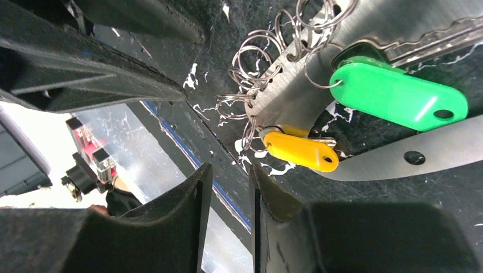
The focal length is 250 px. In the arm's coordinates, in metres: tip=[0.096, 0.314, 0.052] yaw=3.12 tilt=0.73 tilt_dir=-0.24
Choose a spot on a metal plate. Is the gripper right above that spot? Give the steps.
Metal plate: pixel (450, 147)
Where the gripper would land: (261, 140)
Gap right in the image: about 0.088 m
Gap up in the image: about 0.046 m (measured in the arm's xy plane; from this camera angle, the point appears below the landing spot)
Image right, in the arm's axes = (cos(yaw), sin(yaw)) = (cos(3.12), sin(3.12)) = (-1.000, 0.022)
Image up, in the arm's axes = (-sin(yaw), cos(yaw)) = (-0.022, -1.000)
Move = gap right * image right + gap up * image up = 0.088 * (-1.000, 0.022) + 0.046 * (-0.022, -1.000) = (-0.089, -0.044) m
New position = tip + move = (0.096, 0.314) + (-0.089, -0.044) = (0.007, 0.270) m
Length of the move = sqrt((-0.089)^2 + (-0.044)^2) = 0.099 m
Lined up (within 0.02 m)? 0.099 >= 0.02, so no
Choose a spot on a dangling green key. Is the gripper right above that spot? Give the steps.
Dangling green key: pixel (414, 102)
Where the gripper would land: (261, 140)
Gap right in the image: about 0.070 m
Gap up in the image: about 0.063 m
Image right, in the arm's axes = (cos(yaw), sin(yaw)) = (cos(3.12), sin(3.12)) = (-1.000, 0.022)
Image up, in the arm's axes = (-sin(yaw), cos(yaw)) = (-0.022, -1.000)
Move = gap right * image right + gap up * image up = 0.070 * (-1.000, 0.022) + 0.063 * (-0.022, -1.000) = (-0.071, -0.061) m
New position = tip + move = (0.096, 0.314) + (-0.071, -0.061) = (0.025, 0.253) m
Length of the move = sqrt((-0.071)^2 + (-0.061)^2) = 0.094 m
Lined up (within 0.02 m)? 0.094 >= 0.02, so no
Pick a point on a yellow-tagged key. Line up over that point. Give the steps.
Yellow-tagged key: pixel (301, 151)
Where the gripper would land: (261, 140)
Gap right in the image: about 0.030 m
Gap up in the image: about 0.010 m (measured in the arm's xy plane; from this camera angle, the point appears below the landing spot)
Image right, in the arm's axes = (cos(yaw), sin(yaw)) = (cos(3.12), sin(3.12)) = (-1.000, 0.022)
Image up, in the arm's axes = (-sin(yaw), cos(yaw)) = (-0.022, -1.000)
Move = gap right * image right + gap up * image up = 0.030 * (-1.000, 0.022) + 0.010 * (-0.022, -1.000) = (-0.030, -0.009) m
New position = tip + move = (0.096, 0.314) + (-0.030, -0.009) = (0.066, 0.305) m
Length of the move = sqrt((-0.030)^2 + (-0.009)^2) = 0.031 m
Already lined up (within 0.02 m)? 0.031 >= 0.02, so no
